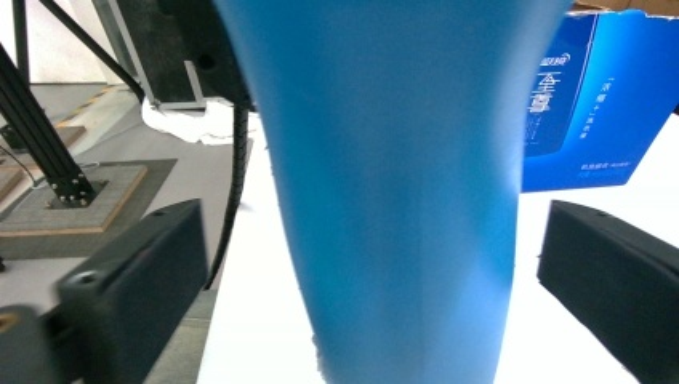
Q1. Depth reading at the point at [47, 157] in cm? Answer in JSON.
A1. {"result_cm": 127.8}

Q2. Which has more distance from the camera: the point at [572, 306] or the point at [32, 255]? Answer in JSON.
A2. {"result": "point at [32, 255]"}

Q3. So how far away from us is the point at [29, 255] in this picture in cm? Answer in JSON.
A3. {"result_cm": 120.5}

